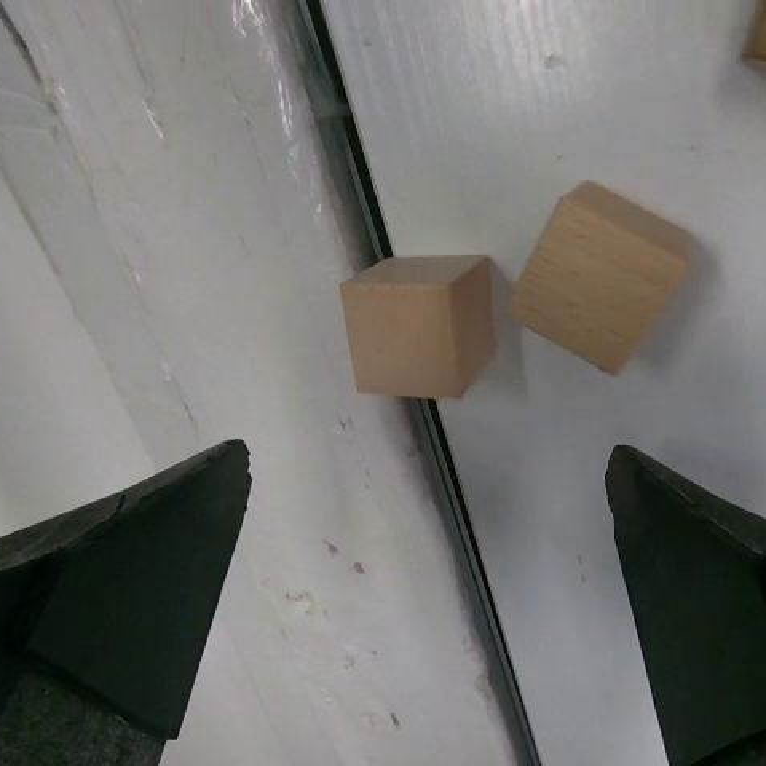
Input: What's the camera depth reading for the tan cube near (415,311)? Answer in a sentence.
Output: As far as I can tell, the tan cube near (415,311) is 150 millimeters from the camera.
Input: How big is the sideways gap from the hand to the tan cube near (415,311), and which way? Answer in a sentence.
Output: I need to move sideways to line up with the tan cube near (415,311), and the move is 3 millimeters to the left.
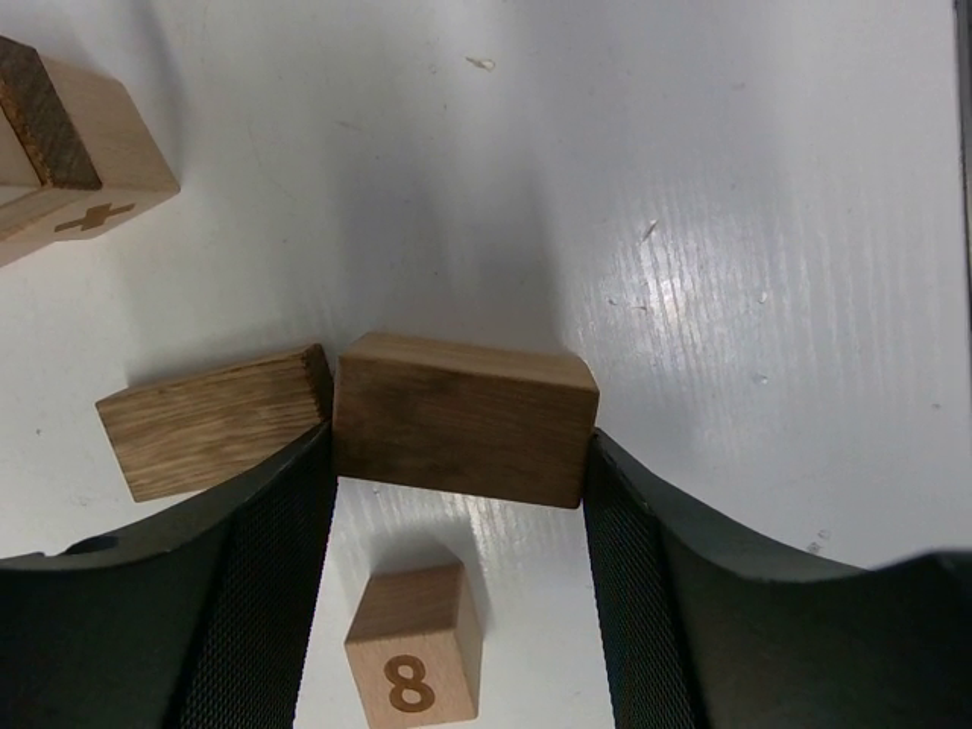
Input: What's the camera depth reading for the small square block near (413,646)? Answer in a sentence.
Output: As far as I can tell, the small square block near (413,646) is 150 millimeters from the camera.
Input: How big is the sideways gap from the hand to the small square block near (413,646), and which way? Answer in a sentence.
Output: I need to move sideways to line up with the small square block near (413,646), and the move is 11 millimeters to the left.
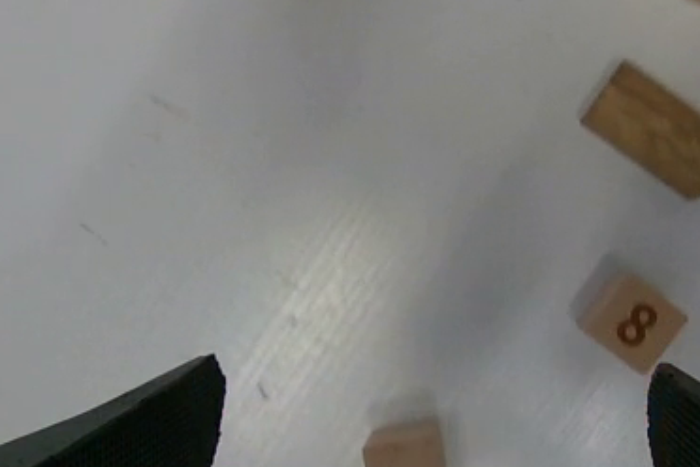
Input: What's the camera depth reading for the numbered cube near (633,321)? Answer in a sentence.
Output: As far as I can tell, the numbered cube near (633,321) is 295 millimeters from the camera.
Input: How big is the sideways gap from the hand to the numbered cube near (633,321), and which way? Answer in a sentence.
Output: I need to move sideways to line up with the numbered cube near (633,321), and the move is 74 millimeters to the right.
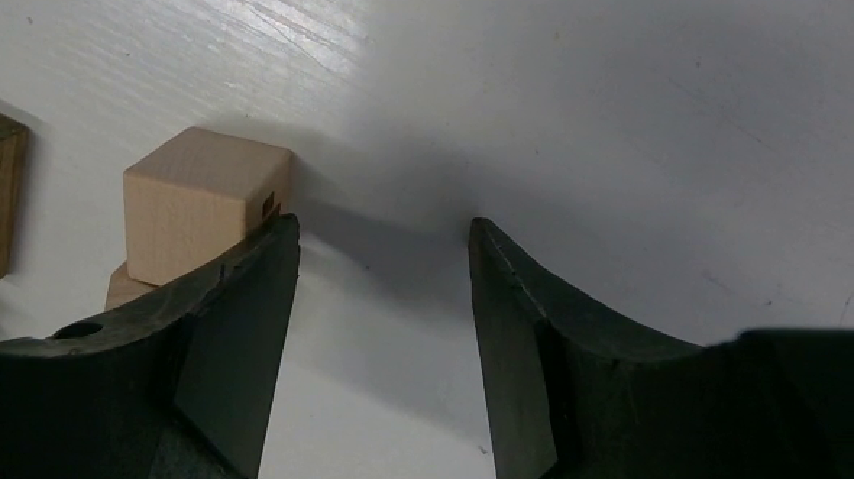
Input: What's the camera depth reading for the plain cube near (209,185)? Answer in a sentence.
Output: As far as I can tell, the plain cube near (209,185) is 128 millimeters from the camera.
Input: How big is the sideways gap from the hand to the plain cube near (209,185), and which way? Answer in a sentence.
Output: I need to move sideways to line up with the plain cube near (209,185), and the move is 38 millimeters to the left.
